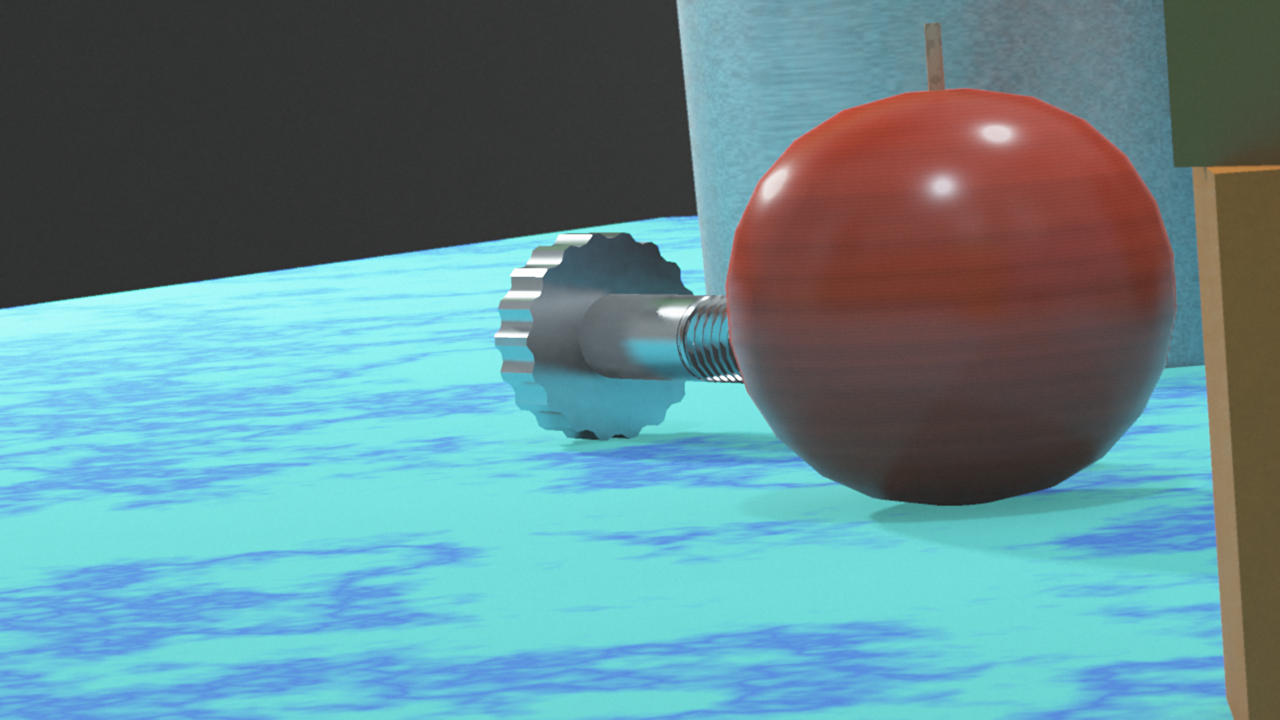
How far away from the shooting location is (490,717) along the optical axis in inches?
19.89

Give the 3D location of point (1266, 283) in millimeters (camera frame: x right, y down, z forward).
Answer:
(59, -7, 431)

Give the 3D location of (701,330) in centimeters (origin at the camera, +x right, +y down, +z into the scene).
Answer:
(1.1, -0.5, 80.1)

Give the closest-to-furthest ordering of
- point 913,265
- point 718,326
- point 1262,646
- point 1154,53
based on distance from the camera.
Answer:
point 1262,646 → point 913,265 → point 718,326 → point 1154,53

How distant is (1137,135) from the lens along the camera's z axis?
90.3cm

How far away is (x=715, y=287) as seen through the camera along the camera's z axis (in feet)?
3.183

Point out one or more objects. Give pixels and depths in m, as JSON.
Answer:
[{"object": "bolt", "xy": [607, 336], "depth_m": 0.824}]

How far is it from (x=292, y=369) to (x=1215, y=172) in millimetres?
672

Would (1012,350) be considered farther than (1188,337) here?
No

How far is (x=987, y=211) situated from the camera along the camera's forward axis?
0.656m

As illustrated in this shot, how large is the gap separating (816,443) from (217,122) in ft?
10.526

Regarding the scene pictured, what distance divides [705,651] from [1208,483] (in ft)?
0.544

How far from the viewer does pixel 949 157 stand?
0.661 m

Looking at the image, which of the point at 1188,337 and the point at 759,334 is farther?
the point at 1188,337

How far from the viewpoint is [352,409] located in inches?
37.59

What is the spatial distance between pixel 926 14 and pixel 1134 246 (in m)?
0.248

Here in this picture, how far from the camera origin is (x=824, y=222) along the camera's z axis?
66.2 centimetres

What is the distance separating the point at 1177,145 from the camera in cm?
45.0
